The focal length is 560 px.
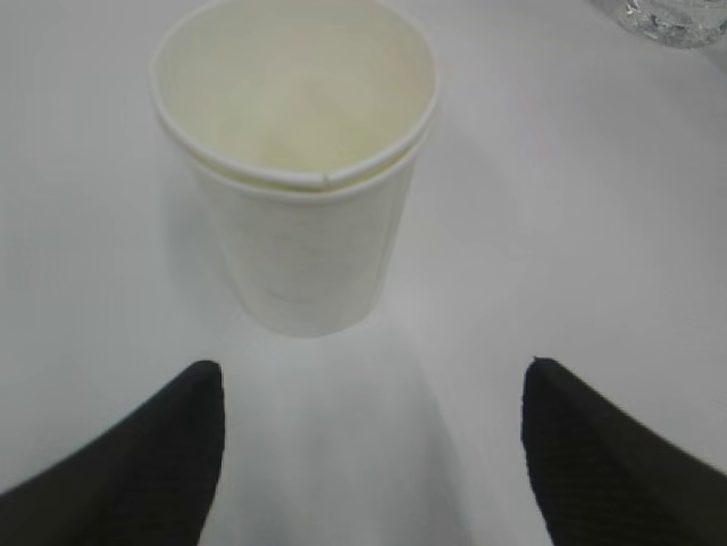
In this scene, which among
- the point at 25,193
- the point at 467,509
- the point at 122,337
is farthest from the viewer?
the point at 25,193

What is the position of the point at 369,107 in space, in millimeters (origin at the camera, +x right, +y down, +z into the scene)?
(2, -45, 171)

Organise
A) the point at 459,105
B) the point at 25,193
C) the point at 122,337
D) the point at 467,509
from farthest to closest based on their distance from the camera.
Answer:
the point at 459,105 > the point at 25,193 > the point at 122,337 > the point at 467,509

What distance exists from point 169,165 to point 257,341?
0.093 meters

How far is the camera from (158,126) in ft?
0.810

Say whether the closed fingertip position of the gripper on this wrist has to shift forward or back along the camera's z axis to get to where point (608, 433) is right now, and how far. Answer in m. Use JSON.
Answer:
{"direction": "back", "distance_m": 0.033}

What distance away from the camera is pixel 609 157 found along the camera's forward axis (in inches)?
9.65

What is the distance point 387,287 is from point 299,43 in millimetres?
86

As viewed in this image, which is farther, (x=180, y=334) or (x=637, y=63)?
(x=637, y=63)

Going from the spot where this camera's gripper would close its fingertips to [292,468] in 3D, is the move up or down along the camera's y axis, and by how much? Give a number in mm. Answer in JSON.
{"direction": "down", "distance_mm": 26}

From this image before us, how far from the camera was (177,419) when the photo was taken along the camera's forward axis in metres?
0.095

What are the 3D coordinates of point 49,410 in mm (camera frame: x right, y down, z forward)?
(-94, 46, 168)

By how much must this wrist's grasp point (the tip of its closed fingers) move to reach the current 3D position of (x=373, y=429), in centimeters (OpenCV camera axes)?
(0.0, 1.7, 4.9)

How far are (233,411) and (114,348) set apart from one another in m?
0.046

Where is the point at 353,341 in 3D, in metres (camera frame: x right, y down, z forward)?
(-0.003, 0.029, 0.186)

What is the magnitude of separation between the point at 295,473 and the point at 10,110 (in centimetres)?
20.6

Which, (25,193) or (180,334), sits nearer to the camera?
(180,334)

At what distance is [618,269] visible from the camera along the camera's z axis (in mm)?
208

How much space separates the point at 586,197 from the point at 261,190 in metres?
0.160

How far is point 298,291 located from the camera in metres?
0.157

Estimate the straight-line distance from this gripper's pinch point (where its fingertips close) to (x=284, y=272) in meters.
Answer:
0.047

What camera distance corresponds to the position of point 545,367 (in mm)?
112

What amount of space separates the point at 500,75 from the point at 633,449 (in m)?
0.232

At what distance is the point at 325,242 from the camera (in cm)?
13.4

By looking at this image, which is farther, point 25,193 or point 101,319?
point 25,193

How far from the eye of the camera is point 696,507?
0.067 m

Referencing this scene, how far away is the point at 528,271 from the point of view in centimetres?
20.6
